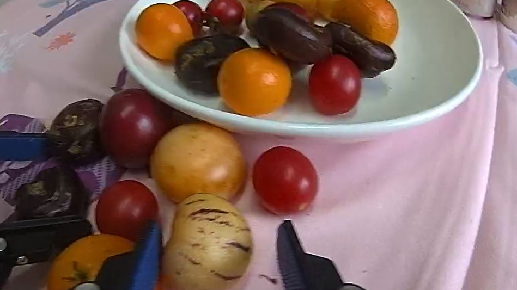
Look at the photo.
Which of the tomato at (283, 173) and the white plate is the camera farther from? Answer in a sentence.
The white plate is farther.
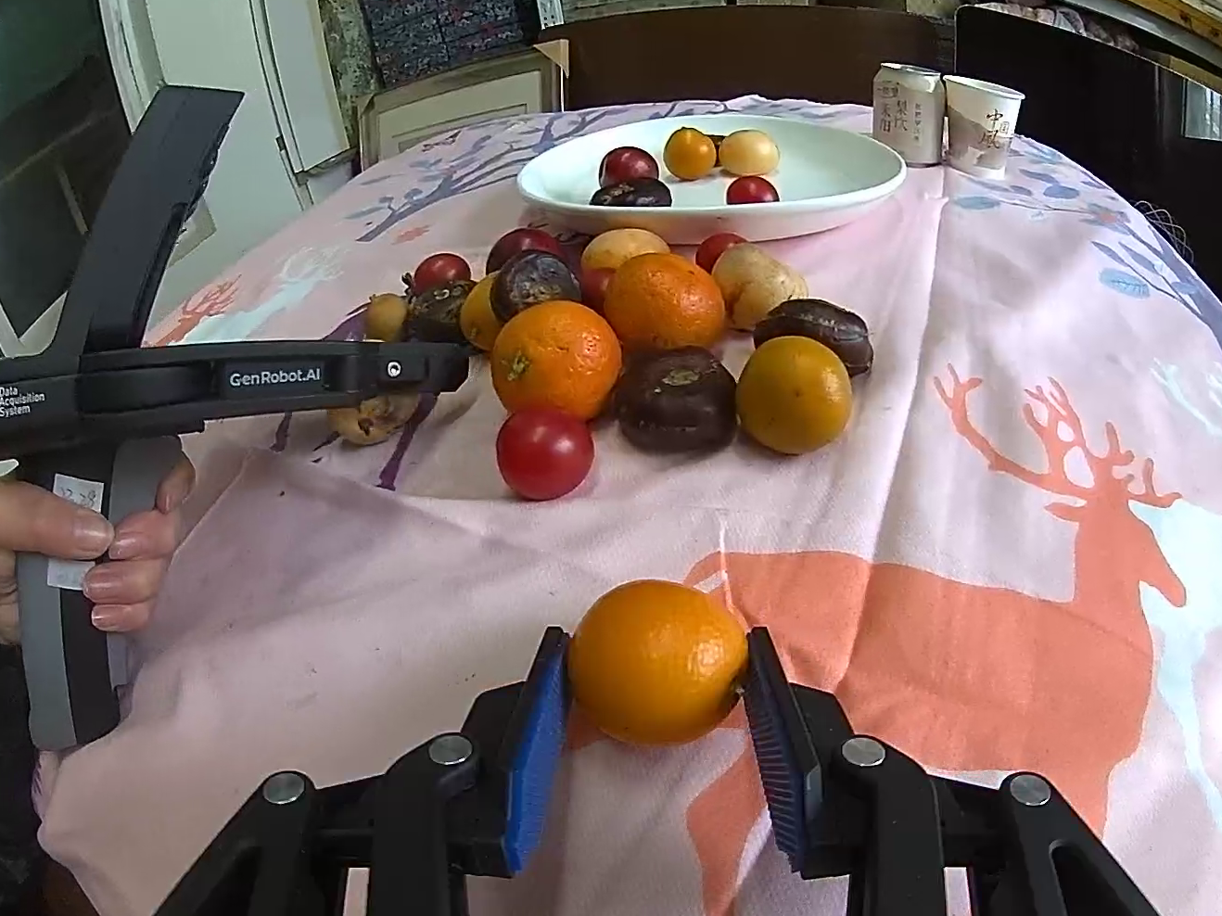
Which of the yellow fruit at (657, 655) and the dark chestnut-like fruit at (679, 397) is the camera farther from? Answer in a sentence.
The dark chestnut-like fruit is farther.
